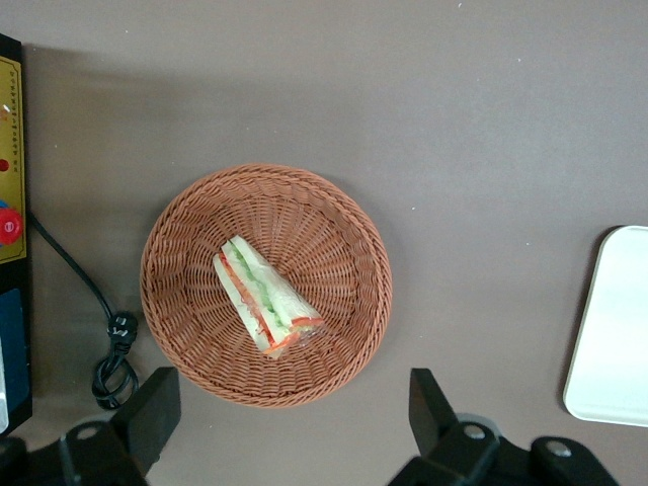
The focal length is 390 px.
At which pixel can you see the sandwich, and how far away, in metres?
(265, 298), 0.411 metres

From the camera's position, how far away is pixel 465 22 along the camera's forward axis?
1.451 ft

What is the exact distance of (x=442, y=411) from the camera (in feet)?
0.378

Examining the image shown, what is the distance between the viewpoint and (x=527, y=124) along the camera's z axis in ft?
1.512

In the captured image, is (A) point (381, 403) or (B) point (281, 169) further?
(A) point (381, 403)

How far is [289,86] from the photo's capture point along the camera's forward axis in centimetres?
46.0

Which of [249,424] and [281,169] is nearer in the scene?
[281,169]

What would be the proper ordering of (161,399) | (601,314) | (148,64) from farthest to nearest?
(601,314), (148,64), (161,399)

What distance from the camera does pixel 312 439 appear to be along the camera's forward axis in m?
0.551

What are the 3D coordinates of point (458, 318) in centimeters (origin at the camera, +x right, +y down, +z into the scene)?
(17.1, 9.1, 51.0)

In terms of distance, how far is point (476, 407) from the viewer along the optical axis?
21.02 inches

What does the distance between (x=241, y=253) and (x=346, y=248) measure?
127 millimetres

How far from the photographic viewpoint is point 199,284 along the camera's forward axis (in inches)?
19.52

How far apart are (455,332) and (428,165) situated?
0.718 feet

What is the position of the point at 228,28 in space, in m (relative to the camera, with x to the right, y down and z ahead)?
(-0.114, -0.253, 0.450)

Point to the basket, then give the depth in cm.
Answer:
(347,231), 46.3 cm

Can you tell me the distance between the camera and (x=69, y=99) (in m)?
0.470

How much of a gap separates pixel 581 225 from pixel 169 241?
500mm

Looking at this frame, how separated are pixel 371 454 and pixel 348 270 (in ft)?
0.897
